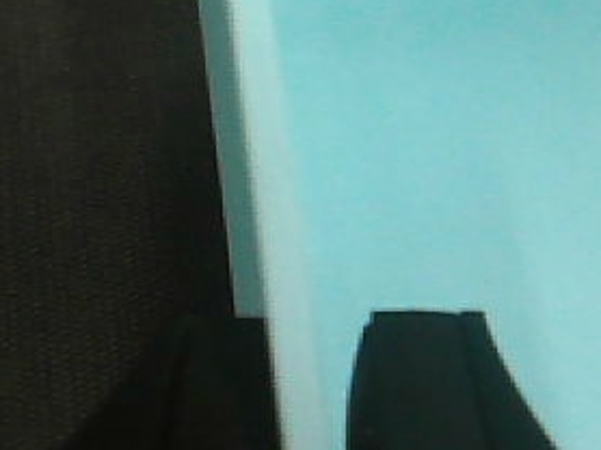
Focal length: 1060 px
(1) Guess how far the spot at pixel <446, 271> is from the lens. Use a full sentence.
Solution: By my estimate, the spot at pixel <446, 271> is 21.7 centimetres from the camera.
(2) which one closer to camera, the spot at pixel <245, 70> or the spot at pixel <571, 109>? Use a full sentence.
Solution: Of the spot at pixel <245, 70> and the spot at pixel <571, 109>, the shallower in depth is the spot at pixel <245, 70>.
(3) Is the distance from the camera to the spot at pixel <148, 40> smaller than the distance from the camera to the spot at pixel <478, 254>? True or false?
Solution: false
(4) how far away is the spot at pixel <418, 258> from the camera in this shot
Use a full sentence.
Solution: In camera coordinates, the spot at pixel <418, 258> has a depth of 21.8 centimetres.
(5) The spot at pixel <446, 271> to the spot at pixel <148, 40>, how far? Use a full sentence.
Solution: The segment joining the spot at pixel <446, 271> and the spot at pixel <148, 40> has a length of 9.1 centimetres.
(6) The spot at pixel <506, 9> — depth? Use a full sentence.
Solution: The spot at pixel <506, 9> has a depth from the camera of 22.2 centimetres.
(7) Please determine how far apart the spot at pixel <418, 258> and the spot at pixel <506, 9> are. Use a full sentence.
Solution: The estimated distance from the spot at pixel <506, 9> to the spot at pixel <418, 258> is 5.6 centimetres.
